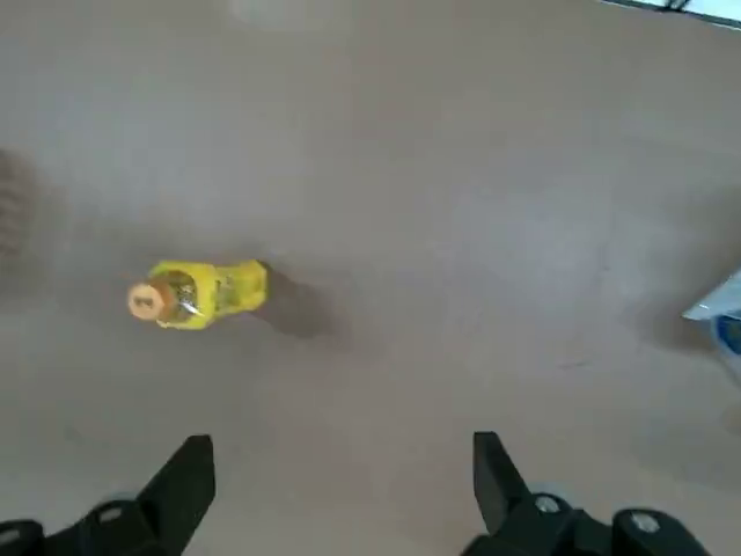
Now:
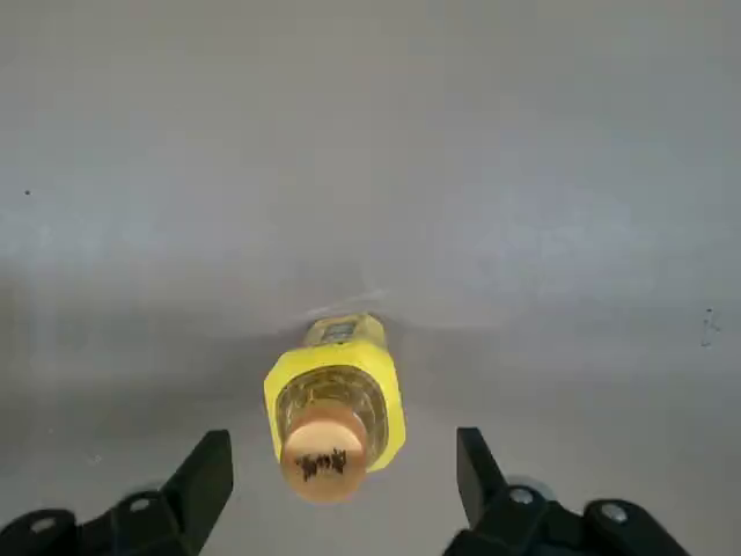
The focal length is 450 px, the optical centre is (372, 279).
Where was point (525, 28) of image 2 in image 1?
[405, 98]
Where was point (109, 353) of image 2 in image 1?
[105, 251]
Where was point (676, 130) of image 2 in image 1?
[492, 188]
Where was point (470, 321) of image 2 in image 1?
[325, 283]
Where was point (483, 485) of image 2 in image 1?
on the gripper
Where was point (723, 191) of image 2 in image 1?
[514, 236]
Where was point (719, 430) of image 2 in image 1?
[473, 393]
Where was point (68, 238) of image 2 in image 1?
[94, 174]
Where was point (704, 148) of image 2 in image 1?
[509, 205]
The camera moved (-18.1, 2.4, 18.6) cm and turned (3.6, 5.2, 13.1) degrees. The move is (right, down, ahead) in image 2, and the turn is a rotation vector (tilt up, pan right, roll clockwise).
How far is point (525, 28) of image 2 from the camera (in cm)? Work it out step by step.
Same point in image 1: (405, 98)
Lens distortion: small
With the camera's turn undone = (405, 98) rotated by (-3.6, -5.2, -13.1) degrees = (326, 132)
Disparity in x = 326 − 525 = -199 px
Pixels from centre = 326 − 372 = -46 px
Depth = (focal length × move right − pixels from centre × move ahead) ÷ disparity = (450 × (-18.1) − (-46) × 18.6) ÷ (-199) = (-8145 − (-855.6)) ÷ (-199) = -7289.4 ÷ (-199) = 36.6 cm
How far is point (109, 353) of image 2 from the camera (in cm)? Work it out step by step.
Same point in image 1: (105, 251)
Lens distortion: small
With the camera's turn undone = (105, 251) rotated by (-3.6, -5.2, -13.1) degrees = (50, 348)
Disparity in x = 50 − 109 = -59 px
Pixels from centre = 50 − 372 = -322 px
Depth = (focal length × move right − pixels from centre × move ahead) ÷ disparity = (450 × (-18.1) − (-322) × 18.6) ÷ (-59) = (-8145 − (-5989.2)) ÷ (-59) = -2155.8 ÷ (-59) = 36.5 cm
